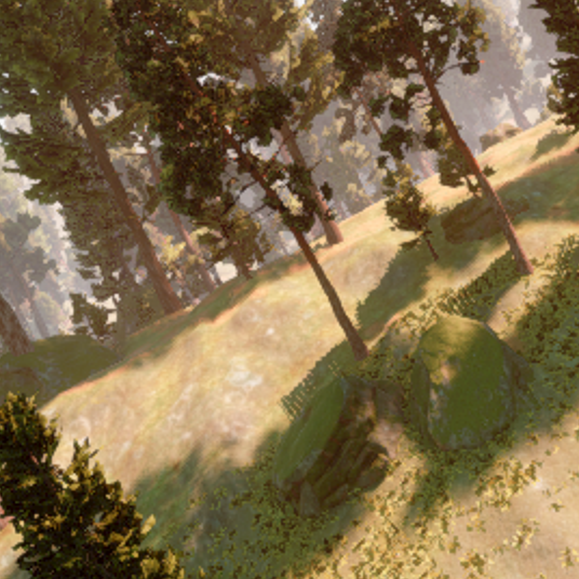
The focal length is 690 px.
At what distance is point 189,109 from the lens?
3301 cm

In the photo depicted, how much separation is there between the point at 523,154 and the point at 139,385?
32.2m

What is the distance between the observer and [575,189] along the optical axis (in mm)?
42163

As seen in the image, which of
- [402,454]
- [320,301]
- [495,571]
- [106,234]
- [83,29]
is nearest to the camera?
[495,571]

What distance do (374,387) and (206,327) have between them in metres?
18.2

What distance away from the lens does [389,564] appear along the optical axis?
2988cm

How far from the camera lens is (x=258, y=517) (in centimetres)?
3594

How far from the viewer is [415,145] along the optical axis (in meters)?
69.2

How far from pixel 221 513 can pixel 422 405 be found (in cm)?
1206

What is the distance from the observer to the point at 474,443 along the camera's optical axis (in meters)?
30.5

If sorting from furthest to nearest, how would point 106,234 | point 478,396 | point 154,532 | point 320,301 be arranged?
point 106,234, point 320,301, point 154,532, point 478,396

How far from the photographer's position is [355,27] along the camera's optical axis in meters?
31.9

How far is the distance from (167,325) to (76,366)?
25.0ft

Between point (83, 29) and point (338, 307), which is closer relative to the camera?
point (338, 307)

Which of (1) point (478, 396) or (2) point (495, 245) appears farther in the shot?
(2) point (495, 245)

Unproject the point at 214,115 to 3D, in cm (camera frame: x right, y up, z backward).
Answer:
(-393, 929, -3561)

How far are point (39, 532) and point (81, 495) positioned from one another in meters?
1.61

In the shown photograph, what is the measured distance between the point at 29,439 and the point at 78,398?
27.8 m

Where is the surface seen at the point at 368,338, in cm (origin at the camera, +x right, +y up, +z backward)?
(464, -257, -4123)

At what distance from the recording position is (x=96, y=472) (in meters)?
22.4

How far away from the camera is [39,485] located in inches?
908

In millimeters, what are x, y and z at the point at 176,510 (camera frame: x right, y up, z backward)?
(-5916, -11278, -38921)

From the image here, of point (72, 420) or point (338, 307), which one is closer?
point (338, 307)
